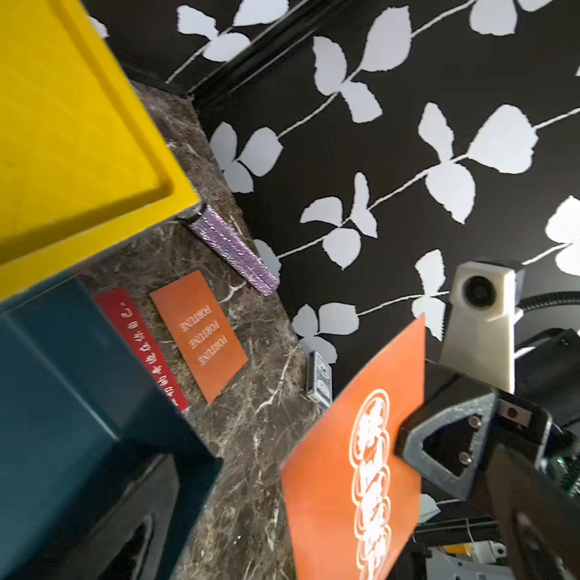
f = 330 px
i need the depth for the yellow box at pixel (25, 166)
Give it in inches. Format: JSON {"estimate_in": 3.3}
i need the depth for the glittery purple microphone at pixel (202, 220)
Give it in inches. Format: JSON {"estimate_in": 17.8}
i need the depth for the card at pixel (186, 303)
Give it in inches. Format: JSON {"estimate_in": 16.4}
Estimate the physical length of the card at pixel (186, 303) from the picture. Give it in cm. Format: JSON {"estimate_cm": 14.0}
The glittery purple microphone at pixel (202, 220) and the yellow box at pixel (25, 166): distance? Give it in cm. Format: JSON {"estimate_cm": 38.4}
